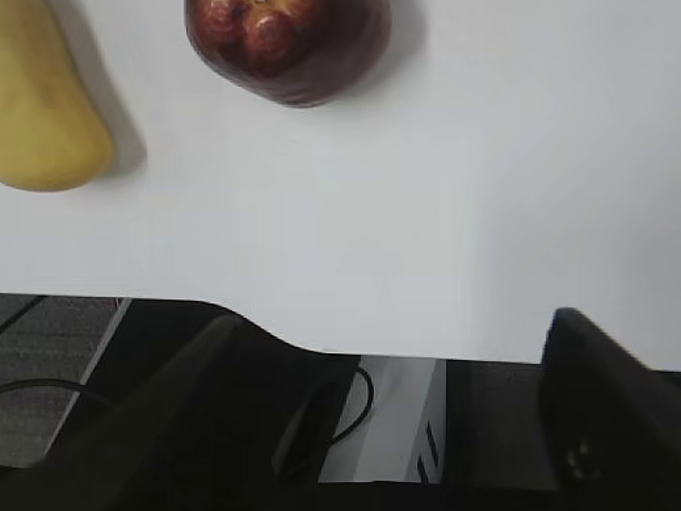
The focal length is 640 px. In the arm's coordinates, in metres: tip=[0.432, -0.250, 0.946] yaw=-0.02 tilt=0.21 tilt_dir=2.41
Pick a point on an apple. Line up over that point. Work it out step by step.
Apple: pixel (288, 19)
Spot straight below the gripper: (449, 184)
Gap right in the picture ~ -0.046 m
Gap up in the picture ~ 0.065 m
Picture right, in the arm's axes = (cos(yaw), sin(yaw)) = (cos(-0.02), sin(-0.02)) = (1.000, -0.020)
Picture up, in the arm's axes = (-sin(yaw), cos(yaw)) = (0.020, 1.000)
Move = gap right * picture right + gap up * picture up = -0.046 * (1.000, -0.020) + 0.065 * (0.020, 1.000) = (-0.045, 0.066) m
Target = tip + move = (0.432, -0.250) + (-0.045, 0.066) = (0.387, -0.184) m
Length of the move = sqrt((-0.045)**2 + 0.066**2) = 0.080 m
Lined up already (within 0.02 m)? 0.080 >= 0.02, so no
